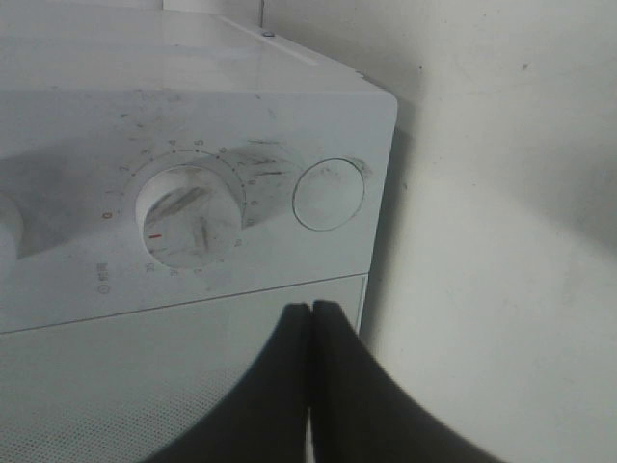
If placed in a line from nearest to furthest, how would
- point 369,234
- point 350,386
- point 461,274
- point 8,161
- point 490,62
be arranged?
1. point 350,386
2. point 8,161
3. point 490,62
4. point 461,274
5. point 369,234

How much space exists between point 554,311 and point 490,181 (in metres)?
0.053

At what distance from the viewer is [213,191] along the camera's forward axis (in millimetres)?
174

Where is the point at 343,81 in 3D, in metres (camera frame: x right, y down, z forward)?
(0.016, -0.059, 0.217)

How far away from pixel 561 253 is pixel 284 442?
0.136 metres

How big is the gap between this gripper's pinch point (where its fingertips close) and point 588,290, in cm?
9.7

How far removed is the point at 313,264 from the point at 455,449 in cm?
16.8

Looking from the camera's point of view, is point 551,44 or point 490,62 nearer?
point 551,44

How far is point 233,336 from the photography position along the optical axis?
22.9cm

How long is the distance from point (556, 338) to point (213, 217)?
0.423 ft

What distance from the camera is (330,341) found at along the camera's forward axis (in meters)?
0.095

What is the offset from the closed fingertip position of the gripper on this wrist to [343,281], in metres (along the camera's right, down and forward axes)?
(0.017, 0.003, 0.121)

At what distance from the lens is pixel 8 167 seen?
16.0 cm

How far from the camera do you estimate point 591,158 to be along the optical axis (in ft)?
0.499

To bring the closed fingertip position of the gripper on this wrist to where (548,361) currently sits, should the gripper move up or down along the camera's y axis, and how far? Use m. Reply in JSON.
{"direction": "down", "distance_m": 0.022}

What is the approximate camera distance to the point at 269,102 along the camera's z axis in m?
0.186

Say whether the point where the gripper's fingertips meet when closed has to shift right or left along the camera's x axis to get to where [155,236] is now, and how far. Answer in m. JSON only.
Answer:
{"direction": "left", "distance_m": 0.055}

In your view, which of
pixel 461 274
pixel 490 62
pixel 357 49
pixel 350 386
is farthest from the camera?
pixel 357 49

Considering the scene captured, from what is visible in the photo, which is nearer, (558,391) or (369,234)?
(558,391)

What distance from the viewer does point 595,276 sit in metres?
0.154

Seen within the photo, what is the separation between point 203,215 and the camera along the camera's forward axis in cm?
17.6

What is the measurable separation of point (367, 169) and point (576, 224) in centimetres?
8.8

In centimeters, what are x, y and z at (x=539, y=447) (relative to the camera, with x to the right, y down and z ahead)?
(8.5, 8.7, 18.0)

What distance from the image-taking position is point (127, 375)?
0.216 m

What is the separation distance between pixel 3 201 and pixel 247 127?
85mm

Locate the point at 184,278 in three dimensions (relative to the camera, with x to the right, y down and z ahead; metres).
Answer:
(-0.052, 0.028, 0.204)

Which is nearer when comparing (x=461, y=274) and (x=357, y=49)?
(x=461, y=274)
